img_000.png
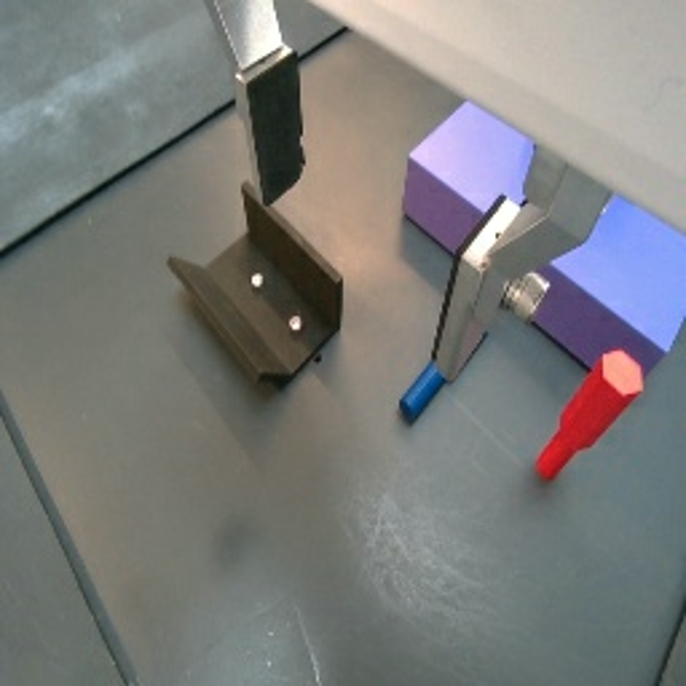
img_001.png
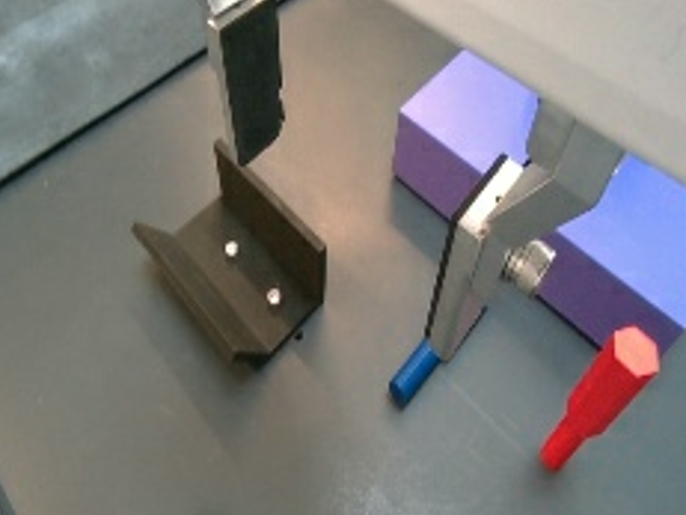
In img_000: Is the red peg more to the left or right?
right

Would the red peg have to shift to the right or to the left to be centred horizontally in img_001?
left

